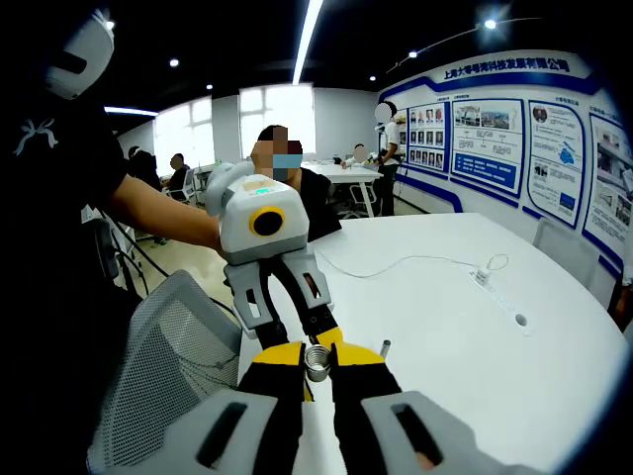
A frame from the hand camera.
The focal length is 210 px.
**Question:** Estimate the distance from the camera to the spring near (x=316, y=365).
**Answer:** 0.3 ft

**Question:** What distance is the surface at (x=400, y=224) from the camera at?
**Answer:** 2.7 ft

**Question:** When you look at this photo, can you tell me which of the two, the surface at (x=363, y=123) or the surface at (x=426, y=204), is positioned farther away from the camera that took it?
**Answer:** the surface at (x=363, y=123)

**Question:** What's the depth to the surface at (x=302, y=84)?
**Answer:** 11.8 ft

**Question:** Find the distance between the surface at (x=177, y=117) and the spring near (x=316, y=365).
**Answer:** 18.2 ft

